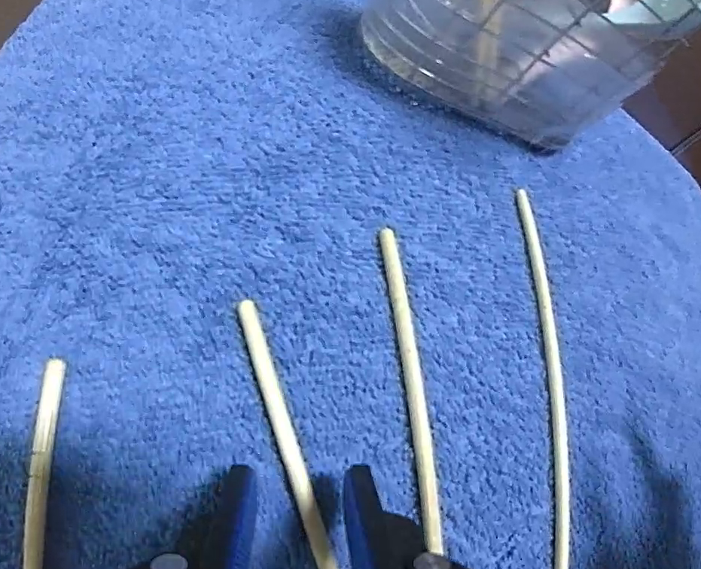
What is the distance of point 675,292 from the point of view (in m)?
0.271

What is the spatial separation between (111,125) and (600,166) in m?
0.296

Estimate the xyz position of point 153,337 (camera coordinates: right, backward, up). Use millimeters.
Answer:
(-58, -126, -15)

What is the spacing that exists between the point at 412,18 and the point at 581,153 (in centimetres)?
16.0

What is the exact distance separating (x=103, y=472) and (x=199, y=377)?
4.0 cm

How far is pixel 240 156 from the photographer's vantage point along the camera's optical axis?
0.166 meters

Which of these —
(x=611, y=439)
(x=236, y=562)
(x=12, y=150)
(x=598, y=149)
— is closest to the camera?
(x=236, y=562)

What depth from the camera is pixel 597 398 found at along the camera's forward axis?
19.2cm

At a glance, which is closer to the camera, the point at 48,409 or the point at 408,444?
the point at 48,409

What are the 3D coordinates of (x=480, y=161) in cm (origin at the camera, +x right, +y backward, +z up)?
(6.5, -22.1, 6.3)

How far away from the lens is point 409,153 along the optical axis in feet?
0.661

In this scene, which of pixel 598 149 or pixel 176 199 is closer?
pixel 176 199

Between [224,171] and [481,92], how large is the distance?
0.135 meters

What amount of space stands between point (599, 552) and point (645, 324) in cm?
13.7

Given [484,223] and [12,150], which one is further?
[484,223]

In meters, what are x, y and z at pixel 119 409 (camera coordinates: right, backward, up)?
(-0.064, -0.114, -0.033)

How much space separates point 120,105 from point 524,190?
7.43 inches

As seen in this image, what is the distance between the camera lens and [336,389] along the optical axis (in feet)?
0.469

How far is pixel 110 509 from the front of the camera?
0.332 ft

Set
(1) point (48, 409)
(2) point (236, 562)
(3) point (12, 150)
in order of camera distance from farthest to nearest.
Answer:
(3) point (12, 150)
(1) point (48, 409)
(2) point (236, 562)

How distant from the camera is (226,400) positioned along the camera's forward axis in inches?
5.01

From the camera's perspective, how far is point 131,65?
0.165 m

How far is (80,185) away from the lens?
0.446 ft
